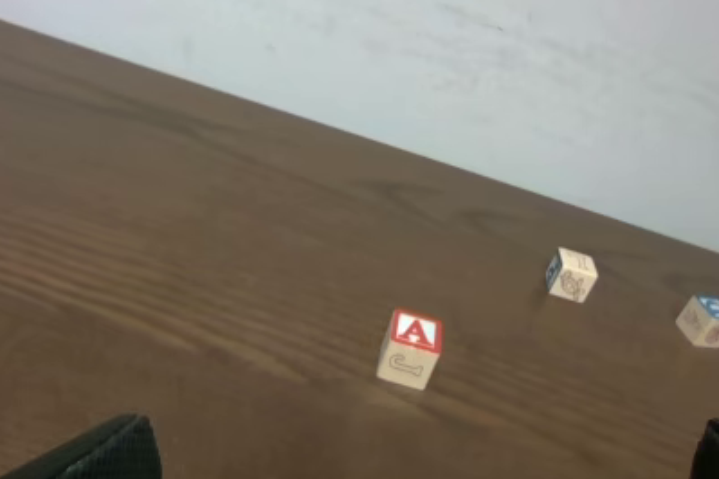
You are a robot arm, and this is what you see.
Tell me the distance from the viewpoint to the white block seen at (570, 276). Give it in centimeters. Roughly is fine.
46 cm
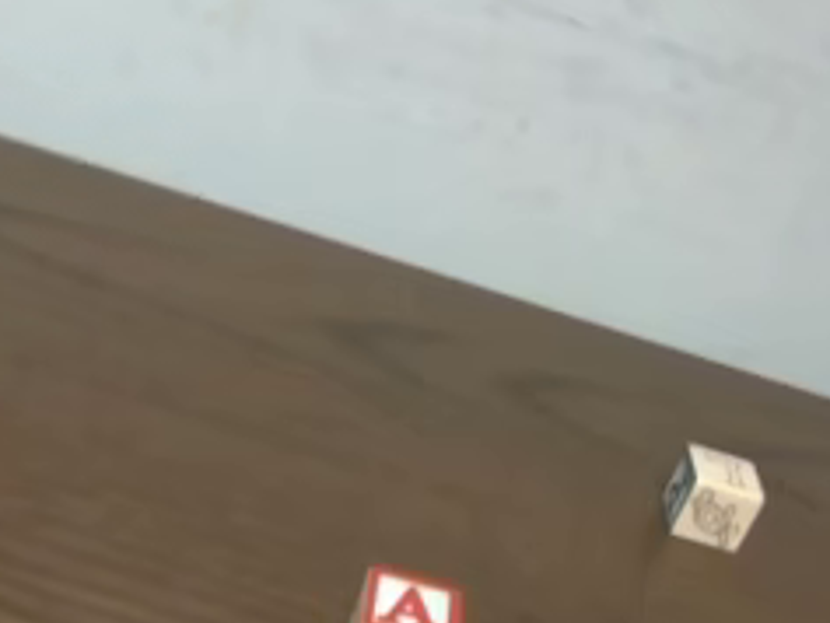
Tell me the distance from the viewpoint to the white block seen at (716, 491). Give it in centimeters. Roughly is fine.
46 cm
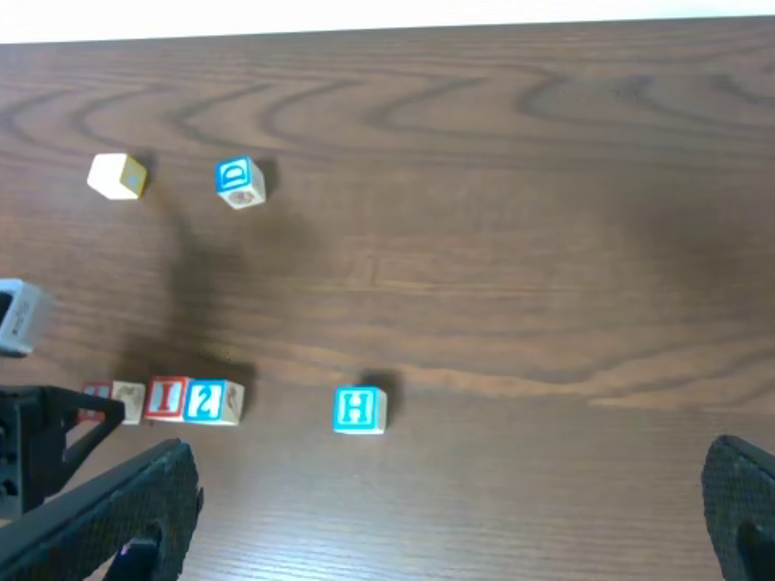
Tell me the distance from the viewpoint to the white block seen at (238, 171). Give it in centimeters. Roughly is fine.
44 cm
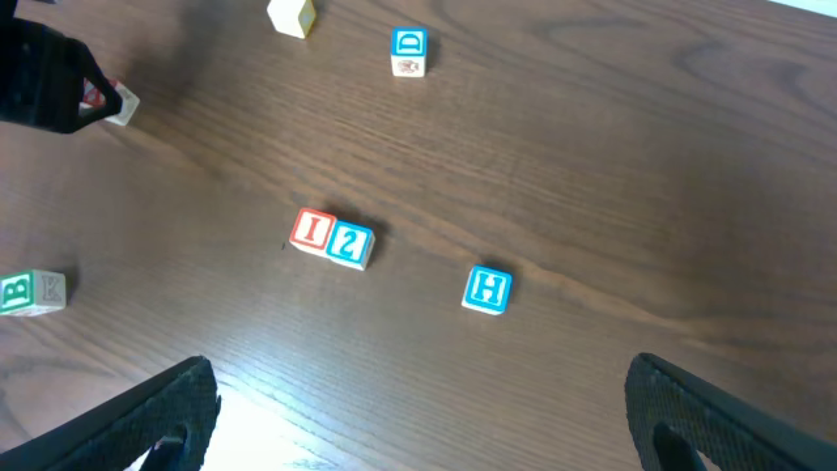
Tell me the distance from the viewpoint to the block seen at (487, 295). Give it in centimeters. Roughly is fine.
32 cm
